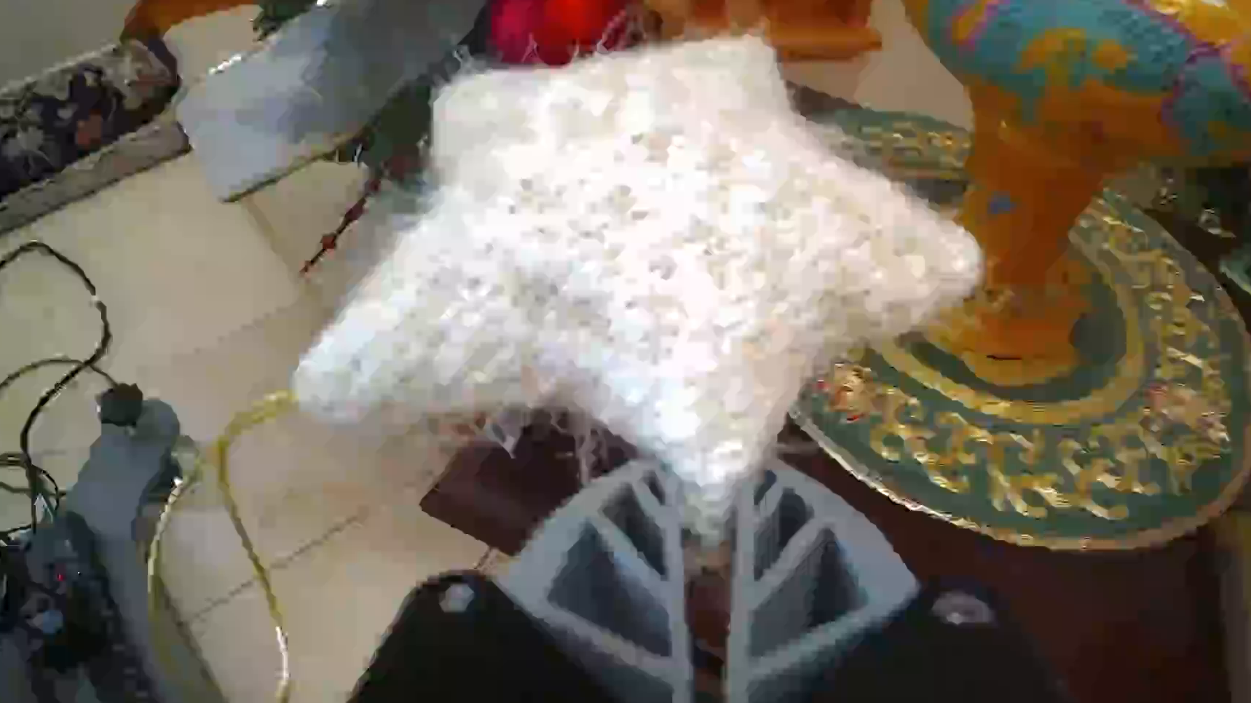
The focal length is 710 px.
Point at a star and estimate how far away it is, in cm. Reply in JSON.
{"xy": [644, 247], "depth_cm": 11.2}
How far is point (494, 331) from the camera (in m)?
0.109
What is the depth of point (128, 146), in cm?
123.2
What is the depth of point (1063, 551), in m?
0.218
